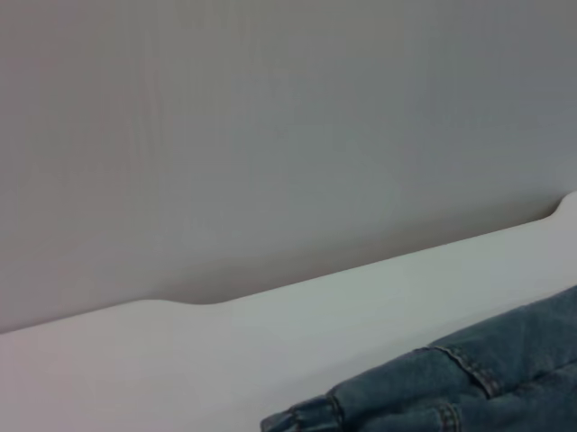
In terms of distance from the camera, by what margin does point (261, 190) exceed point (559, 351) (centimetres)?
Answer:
5.7 centimeters
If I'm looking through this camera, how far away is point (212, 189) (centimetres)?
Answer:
36.7 centimeters
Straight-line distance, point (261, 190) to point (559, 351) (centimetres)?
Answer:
21.1 centimeters
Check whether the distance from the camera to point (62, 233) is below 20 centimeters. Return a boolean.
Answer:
False
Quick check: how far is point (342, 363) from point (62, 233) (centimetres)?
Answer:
19.4 centimeters
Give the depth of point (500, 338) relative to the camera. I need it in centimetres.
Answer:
32.5 centimeters
